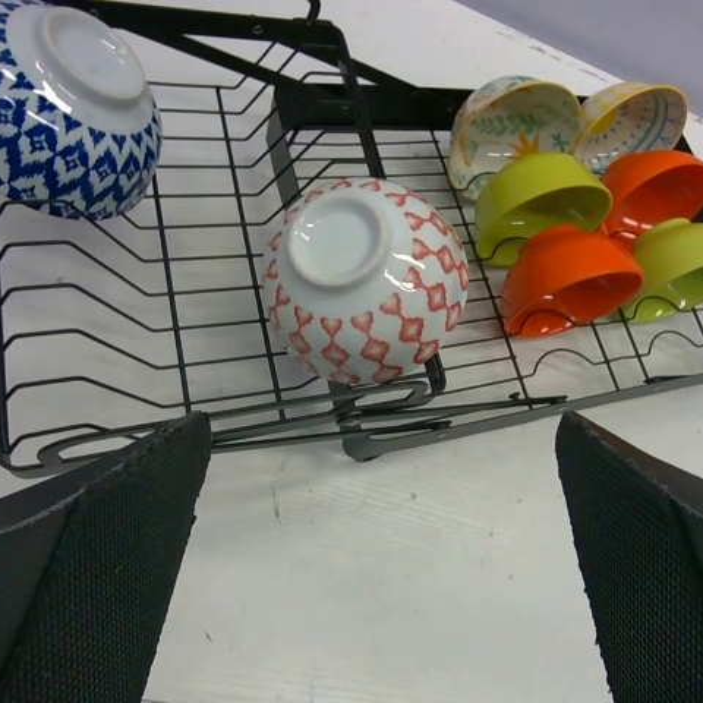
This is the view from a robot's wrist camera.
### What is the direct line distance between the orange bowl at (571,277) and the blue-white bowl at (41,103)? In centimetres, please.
Roughly 31.3 centimetres in a straight line.

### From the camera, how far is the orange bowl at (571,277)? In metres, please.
Somewhere near 0.390 metres.

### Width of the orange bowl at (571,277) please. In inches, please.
Close to 3.7 inches.

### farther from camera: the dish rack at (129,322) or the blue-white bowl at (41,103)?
The dish rack is further.

